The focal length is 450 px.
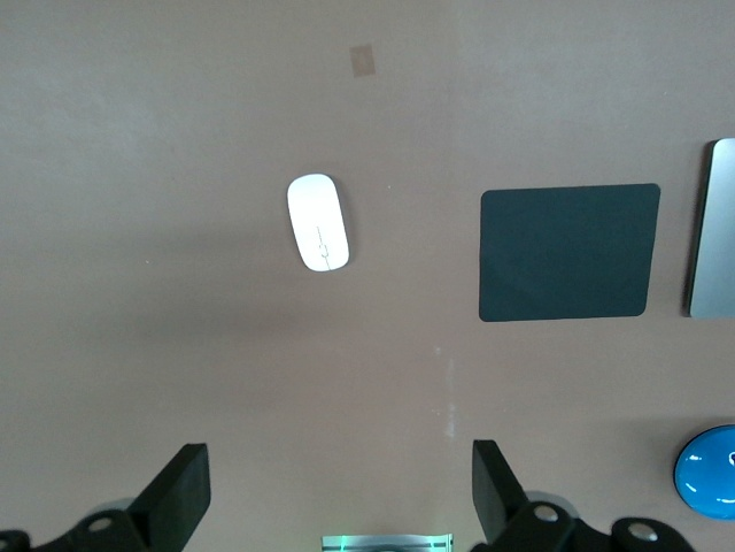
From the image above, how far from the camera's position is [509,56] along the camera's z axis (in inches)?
18.48

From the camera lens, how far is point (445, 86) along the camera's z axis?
0.48 m

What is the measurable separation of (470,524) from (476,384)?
23.1 centimetres

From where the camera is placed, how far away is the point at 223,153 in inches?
19.87

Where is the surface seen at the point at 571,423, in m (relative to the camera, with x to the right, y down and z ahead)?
(0.269, 0.191, 0.594)

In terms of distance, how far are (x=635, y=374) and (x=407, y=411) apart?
30.0 cm

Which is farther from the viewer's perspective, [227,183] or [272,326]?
[272,326]

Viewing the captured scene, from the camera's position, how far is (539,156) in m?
0.50

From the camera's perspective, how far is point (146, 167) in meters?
0.51

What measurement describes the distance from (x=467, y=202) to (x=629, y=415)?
0.36 m

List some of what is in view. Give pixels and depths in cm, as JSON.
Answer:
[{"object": "mouse", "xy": [318, 222], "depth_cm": 51.2}]

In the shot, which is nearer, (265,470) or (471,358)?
(471,358)

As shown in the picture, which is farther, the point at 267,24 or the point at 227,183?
the point at 227,183

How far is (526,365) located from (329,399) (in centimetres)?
26.1

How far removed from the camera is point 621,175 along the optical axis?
501 millimetres

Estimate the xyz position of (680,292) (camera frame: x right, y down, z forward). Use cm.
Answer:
(37.7, 1.4, 53.8)

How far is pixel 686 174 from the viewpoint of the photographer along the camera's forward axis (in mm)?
499

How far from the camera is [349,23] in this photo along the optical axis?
464mm
